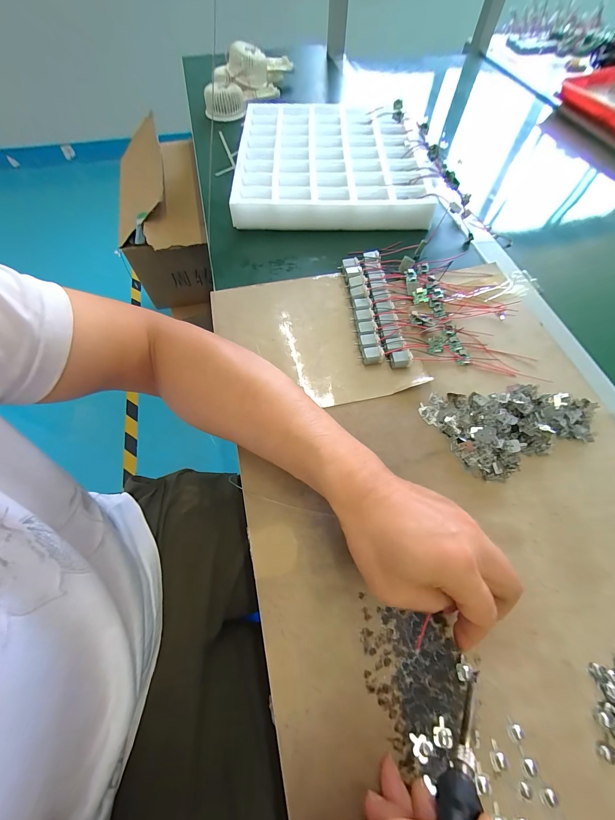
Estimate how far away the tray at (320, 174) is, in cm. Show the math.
Endpoints: (229, 197), (436, 198)
True size ≈ 36.4 cm
Size in the image = √((436 - 229)² + (198 - 197)²) = 207 px
Focal length ≈ 300 px
Distance from the camera = focal length × true size / size in the image = 300 × 36.4 / 207 = 52.8 cm
